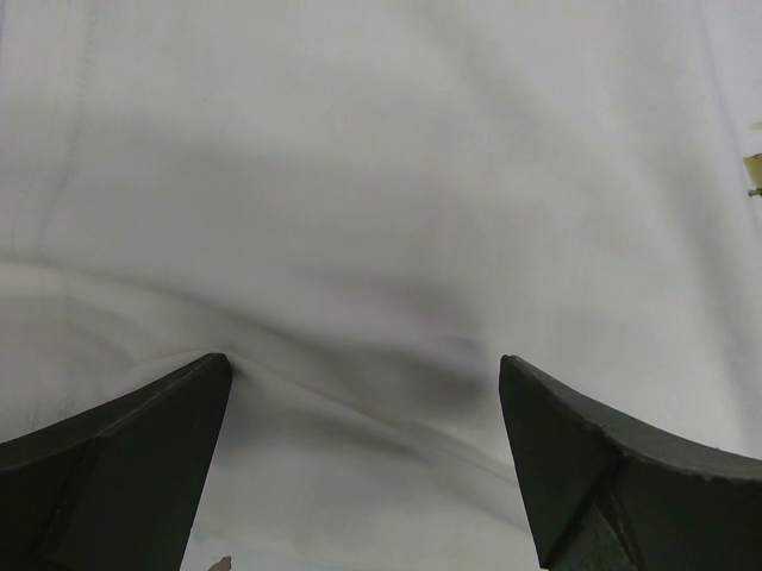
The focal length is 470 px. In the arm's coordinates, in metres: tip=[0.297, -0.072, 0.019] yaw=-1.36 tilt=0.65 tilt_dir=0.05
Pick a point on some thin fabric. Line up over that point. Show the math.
Thin fabric: at (363, 199)
Going straight down, the gripper lands at: (360, 355)
Error right in the image: about 0.001 m
Error up in the image: about 0.052 m
Image right, in the arm's axes = (cos(yaw), sin(yaw)) = (cos(-1.36), sin(-1.36)) = (0.209, -0.978)
Image up, in the arm's axes = (-sin(yaw), cos(yaw)) = (0.978, 0.209)
Move = error right * image right + error up * image up = 0.001 * (0.209, -0.978) + 0.052 * (0.978, 0.209) = (0.051, 0.010) m
Target = tip + move = (0.297, -0.072) + (0.051, 0.010) = (0.348, -0.062) m
Length of the move = sqrt(0.051^2 + 0.010^2) = 0.052 m
Lined up before the move (within 0.02 m)? 0.052 >= 0.02, so no
